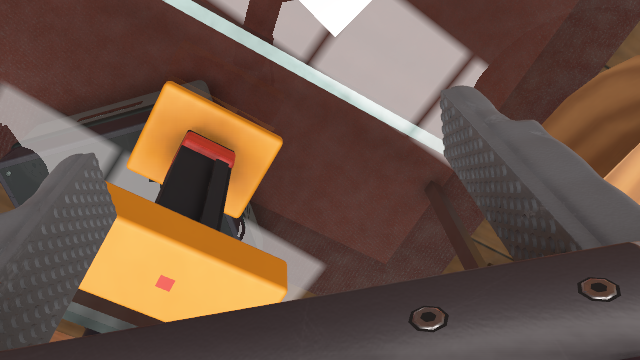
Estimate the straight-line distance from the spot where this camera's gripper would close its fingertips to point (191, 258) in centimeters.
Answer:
12.5

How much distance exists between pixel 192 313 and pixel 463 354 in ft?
0.86

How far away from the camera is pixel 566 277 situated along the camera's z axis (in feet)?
0.23

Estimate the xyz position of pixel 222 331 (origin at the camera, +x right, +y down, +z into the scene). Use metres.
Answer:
(-0.013, 0.019, 0.073)

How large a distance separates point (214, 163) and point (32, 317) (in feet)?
0.89

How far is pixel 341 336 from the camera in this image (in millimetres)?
68

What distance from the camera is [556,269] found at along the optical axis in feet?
0.24

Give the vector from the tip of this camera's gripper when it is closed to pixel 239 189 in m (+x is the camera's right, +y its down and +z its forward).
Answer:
(-0.050, 0.016, 0.274)

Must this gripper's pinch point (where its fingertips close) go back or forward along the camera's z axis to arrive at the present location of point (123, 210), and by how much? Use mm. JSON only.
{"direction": "forward", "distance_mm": 99}

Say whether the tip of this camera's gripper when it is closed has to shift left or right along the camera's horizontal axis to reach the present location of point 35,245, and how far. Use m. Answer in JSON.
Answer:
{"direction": "left", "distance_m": 0.052}

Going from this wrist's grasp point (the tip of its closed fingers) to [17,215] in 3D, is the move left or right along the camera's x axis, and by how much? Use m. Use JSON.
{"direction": "left", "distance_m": 0.061}

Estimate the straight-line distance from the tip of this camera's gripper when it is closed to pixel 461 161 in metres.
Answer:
0.06

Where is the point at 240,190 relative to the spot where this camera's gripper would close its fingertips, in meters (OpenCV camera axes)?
(-0.049, 0.017, 0.275)

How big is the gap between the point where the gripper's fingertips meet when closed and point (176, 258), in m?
0.13

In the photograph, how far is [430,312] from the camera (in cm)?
6.9

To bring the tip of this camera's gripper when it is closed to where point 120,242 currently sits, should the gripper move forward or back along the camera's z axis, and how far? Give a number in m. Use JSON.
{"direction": "forward", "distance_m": 0.097}

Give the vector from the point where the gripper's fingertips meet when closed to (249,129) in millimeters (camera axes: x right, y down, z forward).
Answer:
(-39, -31, 253)

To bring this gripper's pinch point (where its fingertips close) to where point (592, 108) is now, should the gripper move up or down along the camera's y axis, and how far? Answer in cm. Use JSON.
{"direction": "up", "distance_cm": 4.3}

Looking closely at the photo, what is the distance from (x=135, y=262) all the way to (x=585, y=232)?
238 millimetres

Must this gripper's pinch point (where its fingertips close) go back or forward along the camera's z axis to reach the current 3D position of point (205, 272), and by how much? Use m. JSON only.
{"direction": "forward", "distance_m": 0.108}
